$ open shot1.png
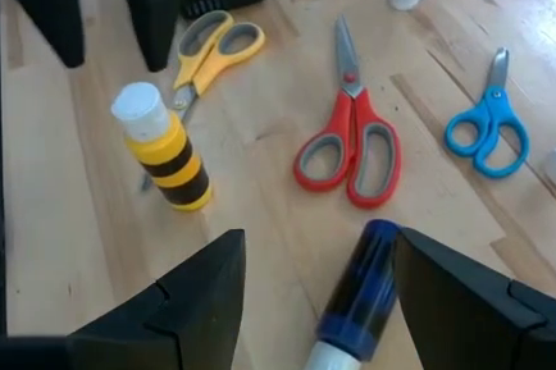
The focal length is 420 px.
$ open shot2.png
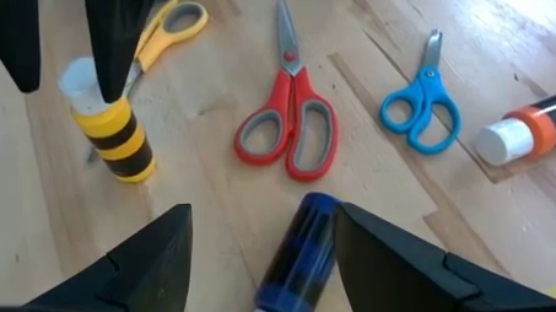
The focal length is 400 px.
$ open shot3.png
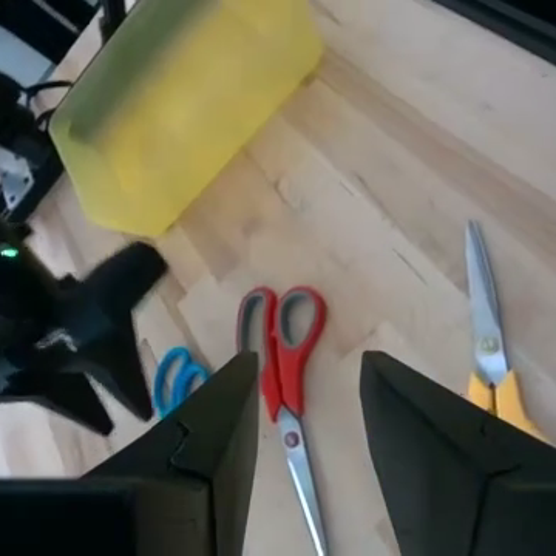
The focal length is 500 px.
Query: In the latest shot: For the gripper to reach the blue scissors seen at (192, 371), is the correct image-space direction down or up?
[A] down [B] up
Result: A
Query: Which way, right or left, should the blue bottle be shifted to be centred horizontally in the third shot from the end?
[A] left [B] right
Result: A
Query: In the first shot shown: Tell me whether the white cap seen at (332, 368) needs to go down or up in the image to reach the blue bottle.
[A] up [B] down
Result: A
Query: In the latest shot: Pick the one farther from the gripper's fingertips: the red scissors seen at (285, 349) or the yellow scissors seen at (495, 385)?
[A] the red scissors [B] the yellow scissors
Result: A
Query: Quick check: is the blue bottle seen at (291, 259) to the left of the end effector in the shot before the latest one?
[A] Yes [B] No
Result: B
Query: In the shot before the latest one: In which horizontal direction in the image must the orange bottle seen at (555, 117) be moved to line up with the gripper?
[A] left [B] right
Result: A
